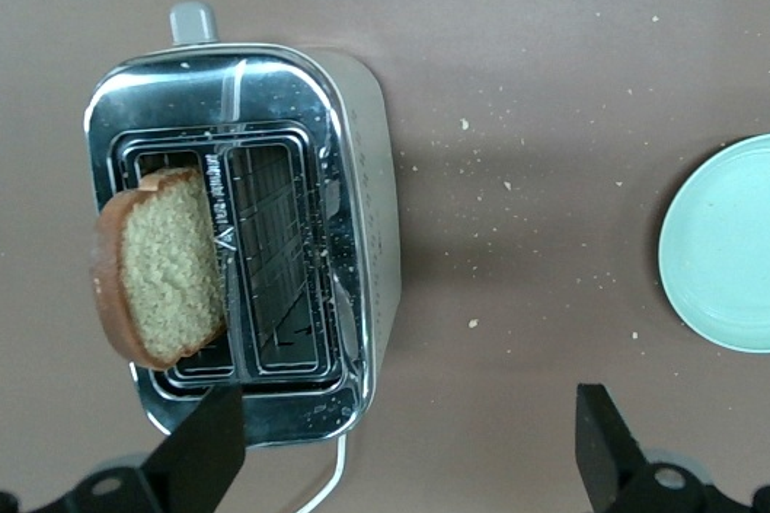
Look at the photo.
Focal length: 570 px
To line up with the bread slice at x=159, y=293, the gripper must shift left.
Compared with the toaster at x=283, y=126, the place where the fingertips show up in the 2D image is lower.
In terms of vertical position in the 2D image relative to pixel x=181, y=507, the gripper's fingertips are further up.
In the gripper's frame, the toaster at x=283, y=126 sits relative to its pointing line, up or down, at 8.0 centimeters up.
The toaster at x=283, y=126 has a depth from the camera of 31.0 centimeters.
